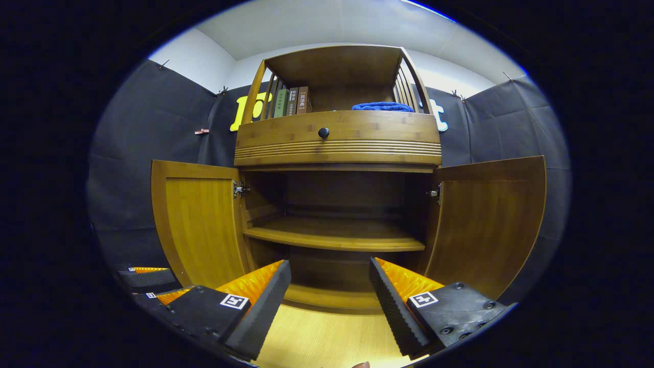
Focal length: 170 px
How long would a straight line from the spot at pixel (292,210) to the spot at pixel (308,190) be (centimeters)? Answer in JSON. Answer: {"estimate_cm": 5}
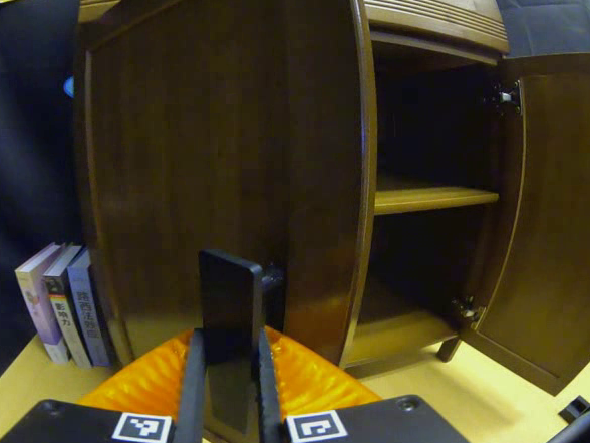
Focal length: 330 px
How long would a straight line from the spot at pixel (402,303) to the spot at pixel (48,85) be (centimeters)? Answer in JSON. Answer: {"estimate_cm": 98}
